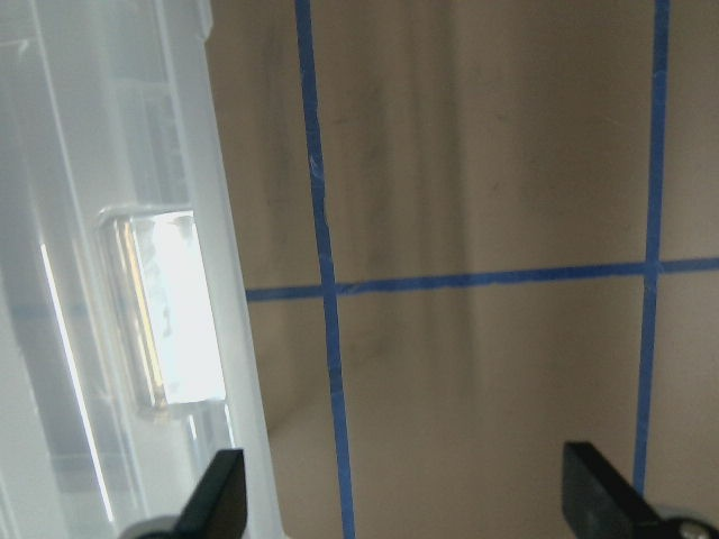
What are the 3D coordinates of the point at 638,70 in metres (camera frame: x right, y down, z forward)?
(0.187, -0.135, 0.351)

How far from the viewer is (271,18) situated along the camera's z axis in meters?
0.345

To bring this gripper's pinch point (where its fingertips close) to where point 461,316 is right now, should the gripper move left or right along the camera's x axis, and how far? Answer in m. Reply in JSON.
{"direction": "right", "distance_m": 0.062}

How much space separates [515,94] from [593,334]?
0.609 feet

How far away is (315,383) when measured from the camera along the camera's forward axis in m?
0.402

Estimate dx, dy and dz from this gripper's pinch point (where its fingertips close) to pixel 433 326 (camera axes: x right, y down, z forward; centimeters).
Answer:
(4.2, -1.5, 23.2)

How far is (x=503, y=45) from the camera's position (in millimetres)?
348

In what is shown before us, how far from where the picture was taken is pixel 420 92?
1.165 ft

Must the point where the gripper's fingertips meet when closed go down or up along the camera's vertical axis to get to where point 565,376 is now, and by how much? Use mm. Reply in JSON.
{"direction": "down", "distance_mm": 25}

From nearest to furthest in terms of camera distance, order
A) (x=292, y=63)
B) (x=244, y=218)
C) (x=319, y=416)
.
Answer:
(x=292, y=63) → (x=244, y=218) → (x=319, y=416)

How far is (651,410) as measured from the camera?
408mm

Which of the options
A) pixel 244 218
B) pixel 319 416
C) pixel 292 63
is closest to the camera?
pixel 292 63

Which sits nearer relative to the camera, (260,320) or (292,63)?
(292,63)

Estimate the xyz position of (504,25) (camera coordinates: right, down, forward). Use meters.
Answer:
(0.095, -0.162, 0.345)

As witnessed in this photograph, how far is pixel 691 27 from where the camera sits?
345mm

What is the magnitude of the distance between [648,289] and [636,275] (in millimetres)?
15

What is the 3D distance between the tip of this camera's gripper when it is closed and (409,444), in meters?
0.268

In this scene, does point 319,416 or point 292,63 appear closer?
point 292,63

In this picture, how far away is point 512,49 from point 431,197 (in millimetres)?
110

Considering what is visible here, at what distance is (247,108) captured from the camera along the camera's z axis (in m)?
0.357

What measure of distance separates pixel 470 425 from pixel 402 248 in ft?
0.497

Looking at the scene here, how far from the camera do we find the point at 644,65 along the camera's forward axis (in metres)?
0.350

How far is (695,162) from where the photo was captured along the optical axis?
0.365 meters

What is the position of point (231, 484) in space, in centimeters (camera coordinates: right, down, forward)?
(-3.3, 5.4, 13.1)

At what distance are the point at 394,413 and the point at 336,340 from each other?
7.5cm

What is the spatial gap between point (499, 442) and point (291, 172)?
264 millimetres

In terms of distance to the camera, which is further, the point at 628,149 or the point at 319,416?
the point at 319,416
